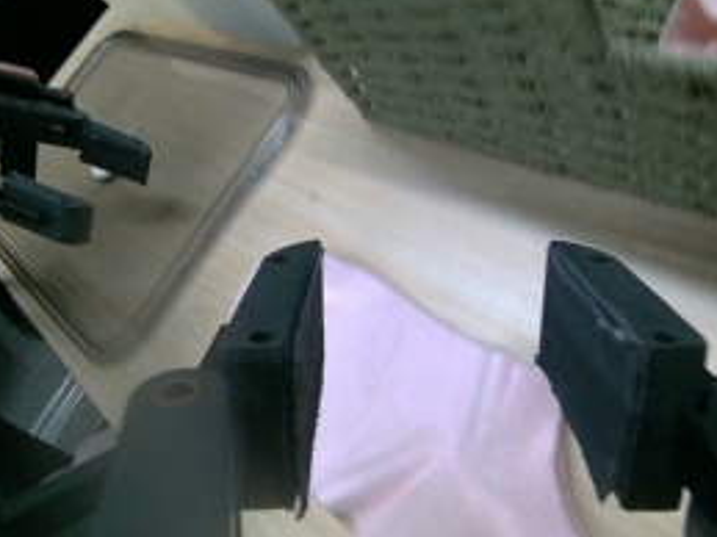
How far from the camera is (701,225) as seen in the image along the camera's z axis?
7.70 inches

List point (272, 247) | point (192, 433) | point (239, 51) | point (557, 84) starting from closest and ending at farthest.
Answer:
point (192, 433) < point (557, 84) < point (272, 247) < point (239, 51)

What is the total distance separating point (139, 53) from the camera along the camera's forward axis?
0.49m

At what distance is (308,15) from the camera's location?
243 mm

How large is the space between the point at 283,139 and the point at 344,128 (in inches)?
1.59

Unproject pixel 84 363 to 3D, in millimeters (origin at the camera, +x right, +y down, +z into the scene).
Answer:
(-152, 53, 340)

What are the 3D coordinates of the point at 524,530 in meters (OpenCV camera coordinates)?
(0.051, 0.081, 0.186)

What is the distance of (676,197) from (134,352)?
0.874ft

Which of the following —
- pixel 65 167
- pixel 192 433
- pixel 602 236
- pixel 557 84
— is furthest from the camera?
pixel 65 167

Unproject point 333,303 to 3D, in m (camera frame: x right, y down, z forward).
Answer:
(-0.011, 0.015, 0.266)

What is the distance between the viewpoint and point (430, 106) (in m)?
0.25

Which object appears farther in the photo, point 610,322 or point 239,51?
point 239,51

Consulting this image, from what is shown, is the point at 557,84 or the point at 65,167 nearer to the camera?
the point at 557,84

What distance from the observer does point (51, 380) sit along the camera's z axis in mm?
1492

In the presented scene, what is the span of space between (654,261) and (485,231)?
0.214 feet

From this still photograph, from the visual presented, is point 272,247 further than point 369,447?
Yes

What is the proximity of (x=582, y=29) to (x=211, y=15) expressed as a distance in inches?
12.05

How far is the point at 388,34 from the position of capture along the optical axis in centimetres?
21.8

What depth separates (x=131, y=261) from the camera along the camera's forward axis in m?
0.36

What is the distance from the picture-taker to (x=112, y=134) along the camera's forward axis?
328mm

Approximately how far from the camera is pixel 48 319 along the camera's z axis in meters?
0.38

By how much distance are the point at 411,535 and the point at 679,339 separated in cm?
15.8

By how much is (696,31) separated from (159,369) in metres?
0.28
